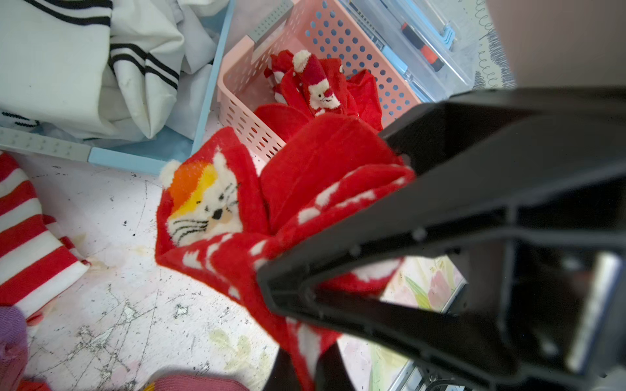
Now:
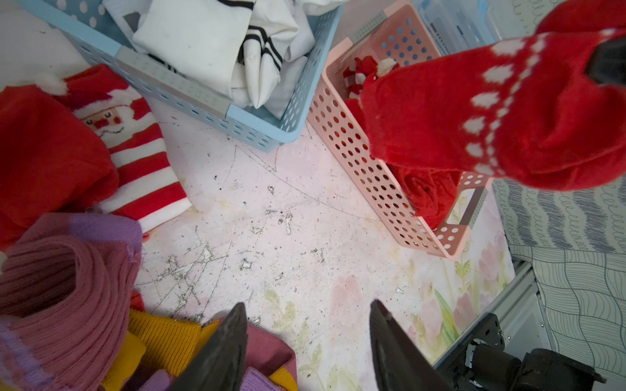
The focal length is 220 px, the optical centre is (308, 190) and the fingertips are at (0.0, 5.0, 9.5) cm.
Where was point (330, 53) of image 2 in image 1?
[225, 59]
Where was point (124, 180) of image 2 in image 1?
out of view
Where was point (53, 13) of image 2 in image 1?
out of view
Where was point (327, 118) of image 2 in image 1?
[246, 129]
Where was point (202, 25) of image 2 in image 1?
[44, 55]
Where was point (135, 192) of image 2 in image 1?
[2, 273]
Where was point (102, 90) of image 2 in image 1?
out of view
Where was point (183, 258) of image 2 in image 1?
[98, 326]
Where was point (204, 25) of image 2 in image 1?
[46, 54]
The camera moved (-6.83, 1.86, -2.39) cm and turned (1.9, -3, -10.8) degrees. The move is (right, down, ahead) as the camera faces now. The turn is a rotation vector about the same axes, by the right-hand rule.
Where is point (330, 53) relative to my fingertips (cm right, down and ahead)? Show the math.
Match in image 1: (225, 59)
Lens distortion: small
Corrected for the turn = (225, 59) rotated by (-1.9, 3, 10.8) degrees = (264, 59)
Parallax in x = 264 - 330 = -66 px
Pixels from centre = 264 - 308 = -44 px
Depth = (focal length * move right - pixels from centre * move ahead) / parallax = (220 * (-6.83) - (-44) * (-2.39)) / (-66) = (-1502.6 - 105.16) / (-66) = -1607.76 / (-66) = 24.4 cm
Right of the camera: about 2.4 cm
Down from the camera: about -14.2 cm
Offset = (right, down, depth) - fingertips = (2.4, -14.2, 24.4) - (0.0, 5.0, 9.5) = (2.4, -19.2, 14.9) cm
Would the fingertips close on that exact spot? no
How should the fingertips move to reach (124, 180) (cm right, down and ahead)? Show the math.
Match in image 1: out of view, so can't triangulate
Depth by eye: about 19.0 cm
Right of the camera = (x - centre x) * depth / focal length = (124 - 308) * 19.0 / 220 = -15.9 cm
Down from the camera = (y - centre y) * depth / focal length = (180 - 190) * 19.0 / 220 = -0.9 cm
Offset = (right, down, depth) - fingertips = (-15.9, -0.9, 19.0) - (0.0, 5.0, 9.5) = (-15.9, -5.9, 9.5) cm
Would the fingertips close on that exact spot? no
